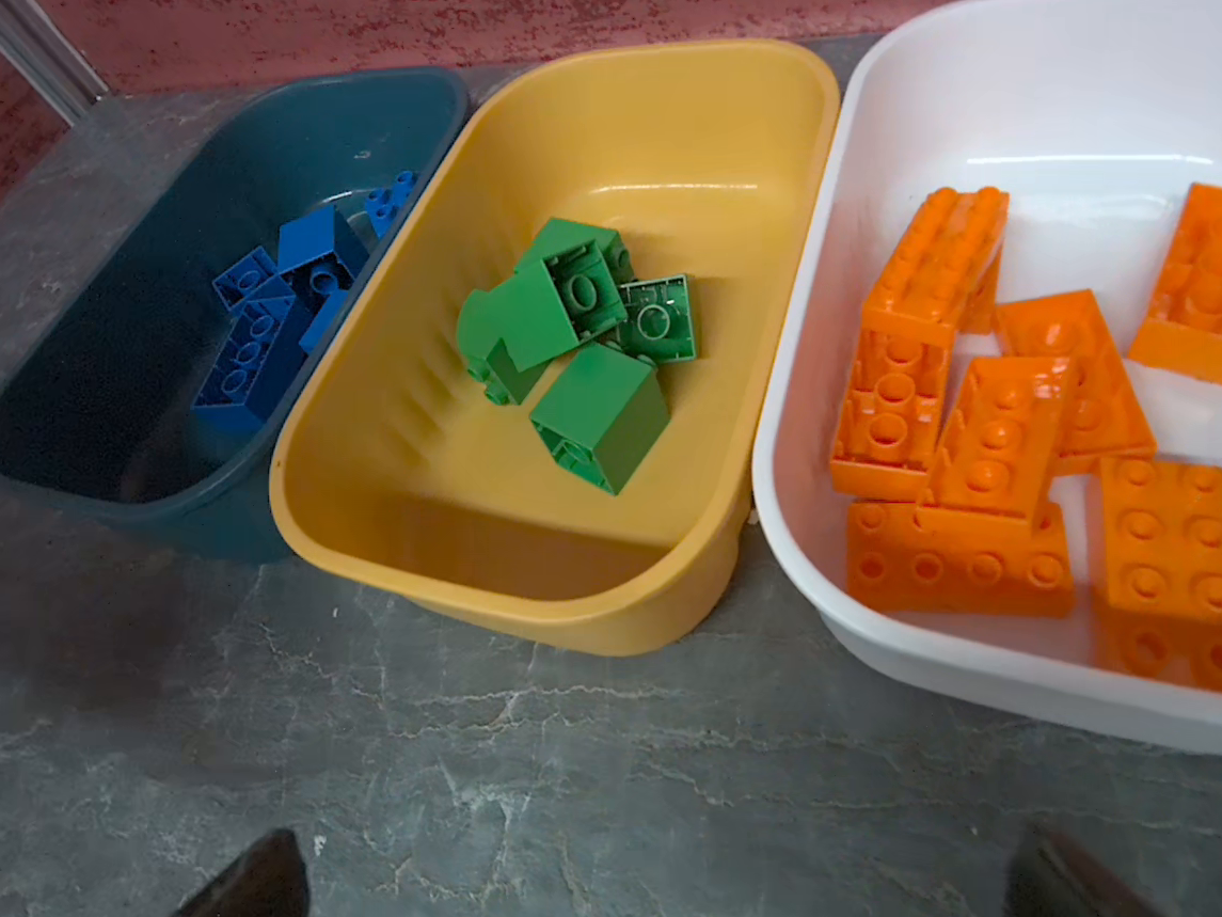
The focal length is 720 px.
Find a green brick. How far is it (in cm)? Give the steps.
Location: (599, 417)
Opposite edges: (555, 380), (652, 445)
Span in the image = sqrt((652 - 555)^2 + (445 - 380)^2) = 117 px
Real span: about 4.3 cm
Distance = focal length * real span / span in the image = 720 * 4.3 / 117 = 26.5 cm
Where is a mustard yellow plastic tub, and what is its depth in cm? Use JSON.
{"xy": [655, 142], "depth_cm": 34.5}
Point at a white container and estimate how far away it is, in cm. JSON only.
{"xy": [1090, 97], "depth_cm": 28.0}
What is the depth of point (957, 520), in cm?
21.0
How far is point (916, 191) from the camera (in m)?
0.309
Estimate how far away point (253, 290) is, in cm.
36.8
